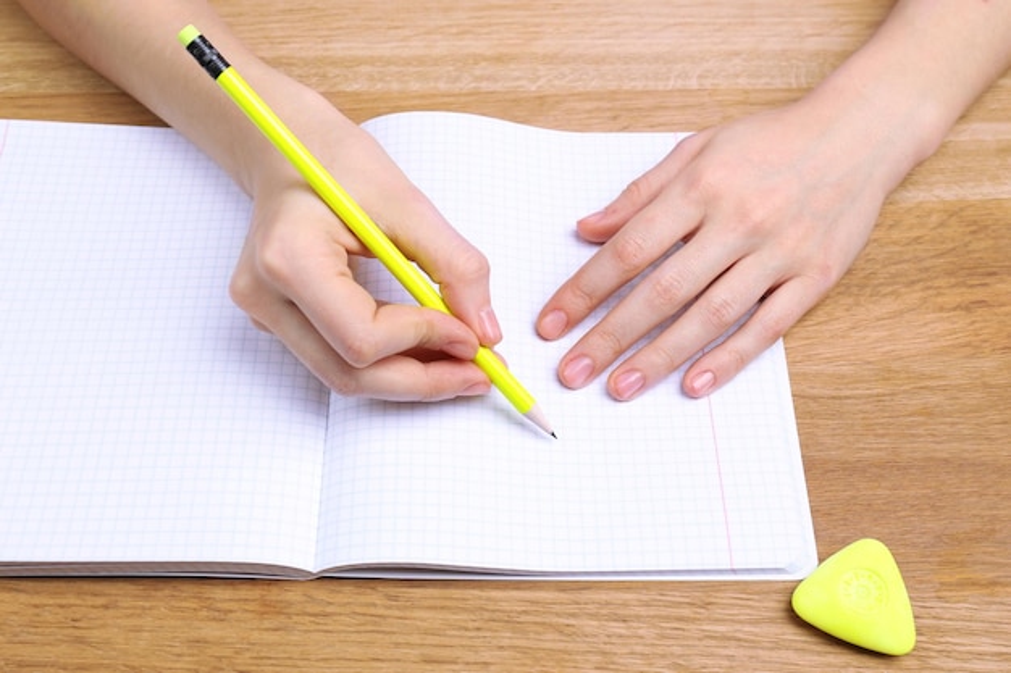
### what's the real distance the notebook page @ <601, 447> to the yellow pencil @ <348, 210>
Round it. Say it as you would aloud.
twelve centimetres

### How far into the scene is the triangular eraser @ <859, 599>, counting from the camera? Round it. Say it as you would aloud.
forty-eight centimetres

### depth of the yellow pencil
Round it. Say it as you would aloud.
forty-nine centimetres

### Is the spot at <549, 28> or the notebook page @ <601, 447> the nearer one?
the notebook page @ <601, 447>

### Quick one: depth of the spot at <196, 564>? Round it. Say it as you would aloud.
forty-eight centimetres

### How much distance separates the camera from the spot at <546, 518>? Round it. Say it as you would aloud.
forty-nine centimetres

